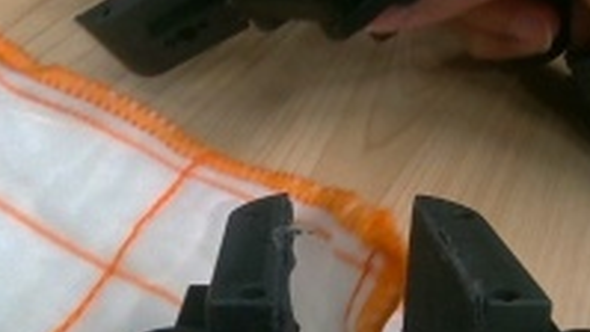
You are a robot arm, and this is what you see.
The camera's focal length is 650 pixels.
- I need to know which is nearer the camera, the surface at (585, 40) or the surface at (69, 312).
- the surface at (69, 312)
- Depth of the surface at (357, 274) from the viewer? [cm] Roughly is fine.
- about 16 cm
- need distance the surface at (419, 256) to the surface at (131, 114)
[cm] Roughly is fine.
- about 10 cm
